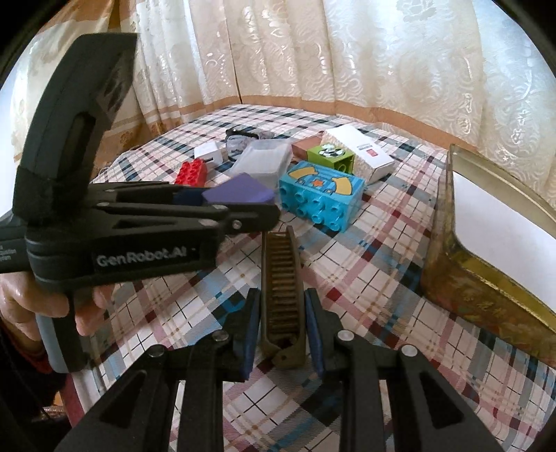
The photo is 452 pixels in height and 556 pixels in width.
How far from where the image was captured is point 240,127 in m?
0.36

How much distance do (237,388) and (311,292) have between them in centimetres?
7.2

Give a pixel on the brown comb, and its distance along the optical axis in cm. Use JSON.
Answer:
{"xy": [282, 285], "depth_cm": 12.2}

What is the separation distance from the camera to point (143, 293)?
5.75 inches

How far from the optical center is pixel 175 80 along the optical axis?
1.759 feet

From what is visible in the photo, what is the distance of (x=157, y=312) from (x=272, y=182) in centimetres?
15.4

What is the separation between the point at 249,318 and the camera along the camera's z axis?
0.298 ft

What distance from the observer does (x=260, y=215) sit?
0.415 feet

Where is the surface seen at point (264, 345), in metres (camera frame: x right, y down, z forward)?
(-0.008, 0.054, 0.099)

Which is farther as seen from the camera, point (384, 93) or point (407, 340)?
point (384, 93)

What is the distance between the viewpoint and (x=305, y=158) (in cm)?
24.4

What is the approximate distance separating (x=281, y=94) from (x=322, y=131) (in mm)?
215

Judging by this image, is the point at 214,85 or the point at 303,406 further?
the point at 214,85

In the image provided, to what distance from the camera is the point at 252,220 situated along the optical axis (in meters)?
0.12

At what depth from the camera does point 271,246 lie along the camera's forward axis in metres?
0.14

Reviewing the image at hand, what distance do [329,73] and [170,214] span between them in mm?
406

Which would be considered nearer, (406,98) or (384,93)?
(406,98)

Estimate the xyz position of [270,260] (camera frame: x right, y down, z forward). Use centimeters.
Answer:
(-0.6, 1.3, 13.6)
